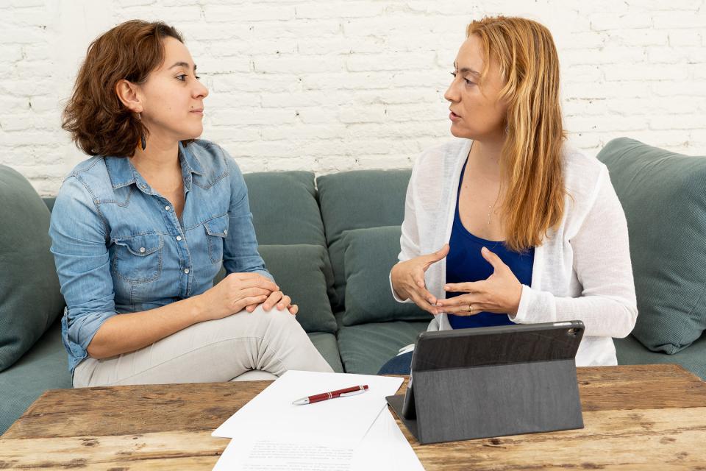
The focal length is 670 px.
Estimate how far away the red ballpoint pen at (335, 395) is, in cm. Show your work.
Opposite edges: (292, 403), (368, 387)
Physical span across the view ≈ 13.3 cm
Span in pixels = √((368 − 292)² + (403 − 387)²) = 78 px
Distance = focal length × physical span ÷ span in pixels = 670 × 13.3 ÷ 78 = 114.2 cm
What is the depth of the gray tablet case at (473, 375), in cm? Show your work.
Opposite edges: (387, 397), (577, 383)
Physical span across the view ≈ 29.2 cm
Span in pixels = √((577 − 387)² + (397 − 383)²) = 191 px
Distance = focal length × physical span ÷ span in pixels = 670 × 29.2 ÷ 191 = 102.4 cm
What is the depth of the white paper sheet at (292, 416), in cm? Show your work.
Opposite edges: (212, 435), (402, 380)
Physical span across the view ≈ 32.0 cm
Span in pixels = √((402 − 212)² + (435 − 380)²) = 198 px
Distance = focal length × physical span ÷ span in pixels = 670 × 32.0 ÷ 198 = 108.3 cm
